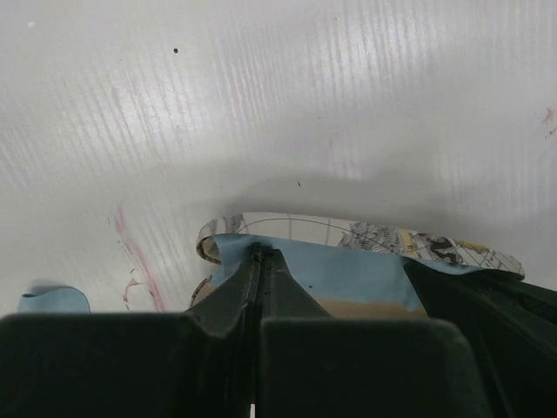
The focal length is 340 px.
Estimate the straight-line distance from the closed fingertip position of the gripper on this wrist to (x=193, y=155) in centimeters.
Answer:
6.3

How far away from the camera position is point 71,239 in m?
0.175

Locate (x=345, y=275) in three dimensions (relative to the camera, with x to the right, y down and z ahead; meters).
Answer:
(0.036, 0.035, 0.190)

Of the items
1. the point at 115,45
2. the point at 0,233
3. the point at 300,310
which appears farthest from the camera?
the point at 0,233

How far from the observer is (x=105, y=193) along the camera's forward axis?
0.169 metres

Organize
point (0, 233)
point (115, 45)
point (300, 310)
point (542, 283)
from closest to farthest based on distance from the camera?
point (300, 310), point (115, 45), point (0, 233), point (542, 283)

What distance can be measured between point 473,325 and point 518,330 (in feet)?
0.070

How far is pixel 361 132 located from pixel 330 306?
0.329 feet

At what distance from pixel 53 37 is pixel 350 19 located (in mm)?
131

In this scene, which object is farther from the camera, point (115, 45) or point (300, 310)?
point (115, 45)

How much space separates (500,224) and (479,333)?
86mm

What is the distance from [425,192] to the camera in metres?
0.191

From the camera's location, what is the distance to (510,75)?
0.575ft

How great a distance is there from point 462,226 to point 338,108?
0.345ft

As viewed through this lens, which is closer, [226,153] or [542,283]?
[226,153]

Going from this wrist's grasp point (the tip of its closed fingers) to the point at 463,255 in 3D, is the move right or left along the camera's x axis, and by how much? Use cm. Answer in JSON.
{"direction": "right", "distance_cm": 8.7}

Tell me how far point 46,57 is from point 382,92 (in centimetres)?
15.5

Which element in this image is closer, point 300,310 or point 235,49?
point 300,310

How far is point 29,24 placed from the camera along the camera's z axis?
0.142 meters

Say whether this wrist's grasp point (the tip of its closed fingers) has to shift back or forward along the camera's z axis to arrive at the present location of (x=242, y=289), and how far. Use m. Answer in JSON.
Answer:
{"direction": "back", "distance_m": 0.054}

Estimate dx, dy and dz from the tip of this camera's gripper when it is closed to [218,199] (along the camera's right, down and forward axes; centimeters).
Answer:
(-2.6, -2.6, 2.9)

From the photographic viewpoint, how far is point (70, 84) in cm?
15.1

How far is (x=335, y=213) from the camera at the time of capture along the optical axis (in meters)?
0.189

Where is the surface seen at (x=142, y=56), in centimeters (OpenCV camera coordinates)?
(-6.2, -7.0, 15.1)

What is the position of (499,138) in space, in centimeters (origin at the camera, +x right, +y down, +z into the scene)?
(12.0, -4.1, 18.6)

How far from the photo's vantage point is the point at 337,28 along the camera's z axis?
15.8cm

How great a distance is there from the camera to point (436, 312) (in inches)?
6.70
